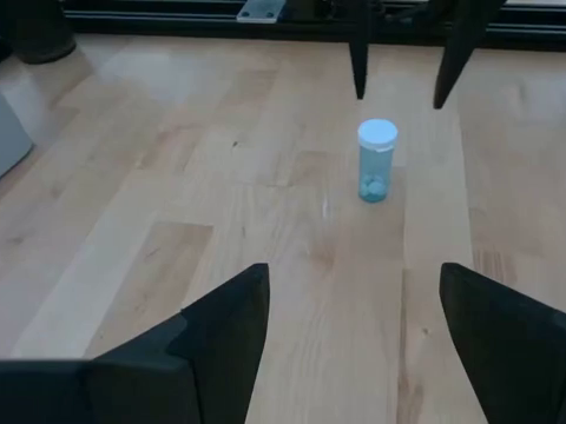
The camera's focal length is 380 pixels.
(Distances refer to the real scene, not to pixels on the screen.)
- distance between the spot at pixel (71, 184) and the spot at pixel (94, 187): 0.02 metres
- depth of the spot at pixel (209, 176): 0.33 metres
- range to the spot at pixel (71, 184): 0.34 metres
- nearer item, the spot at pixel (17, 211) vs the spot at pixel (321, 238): the spot at pixel (321, 238)
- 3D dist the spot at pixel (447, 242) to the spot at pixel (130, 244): 0.23 metres
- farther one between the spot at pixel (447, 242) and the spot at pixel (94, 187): the spot at pixel (94, 187)
